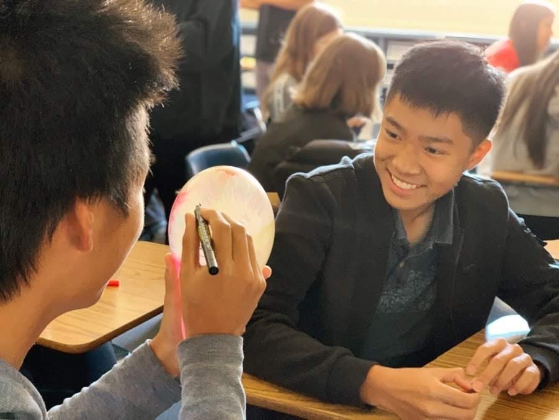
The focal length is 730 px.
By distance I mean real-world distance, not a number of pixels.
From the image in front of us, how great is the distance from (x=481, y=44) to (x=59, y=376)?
1.31 meters

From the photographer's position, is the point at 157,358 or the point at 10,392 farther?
the point at 157,358

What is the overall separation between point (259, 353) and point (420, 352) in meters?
0.47

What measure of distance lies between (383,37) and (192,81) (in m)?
2.63

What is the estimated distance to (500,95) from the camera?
1.56 meters

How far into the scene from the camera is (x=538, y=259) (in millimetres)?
1566

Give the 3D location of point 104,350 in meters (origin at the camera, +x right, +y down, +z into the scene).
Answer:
(-0.43, 0.35, 1.82)

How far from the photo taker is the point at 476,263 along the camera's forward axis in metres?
1.56

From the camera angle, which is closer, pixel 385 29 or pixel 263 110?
pixel 263 110

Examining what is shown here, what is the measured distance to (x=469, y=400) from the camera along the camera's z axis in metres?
1.10

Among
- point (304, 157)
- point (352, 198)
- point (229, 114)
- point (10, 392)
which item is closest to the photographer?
point (10, 392)

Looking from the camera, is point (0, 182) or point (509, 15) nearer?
point (0, 182)

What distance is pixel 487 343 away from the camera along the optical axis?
4.16 feet

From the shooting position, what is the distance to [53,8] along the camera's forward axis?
2.67 feet

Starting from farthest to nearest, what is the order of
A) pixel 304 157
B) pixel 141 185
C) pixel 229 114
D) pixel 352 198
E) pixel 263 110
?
1. pixel 263 110
2. pixel 229 114
3. pixel 304 157
4. pixel 352 198
5. pixel 141 185

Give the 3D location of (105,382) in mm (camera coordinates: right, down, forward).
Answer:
(-265, 263, 1119)

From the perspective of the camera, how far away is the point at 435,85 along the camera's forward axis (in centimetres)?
148

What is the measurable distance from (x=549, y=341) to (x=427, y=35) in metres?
4.16

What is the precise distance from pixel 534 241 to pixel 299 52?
2.54m

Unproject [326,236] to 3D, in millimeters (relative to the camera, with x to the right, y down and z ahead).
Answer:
(94, 52, 1459)

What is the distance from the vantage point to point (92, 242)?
0.91m

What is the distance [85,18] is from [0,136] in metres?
0.16

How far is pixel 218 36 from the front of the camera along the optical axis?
10.1 feet
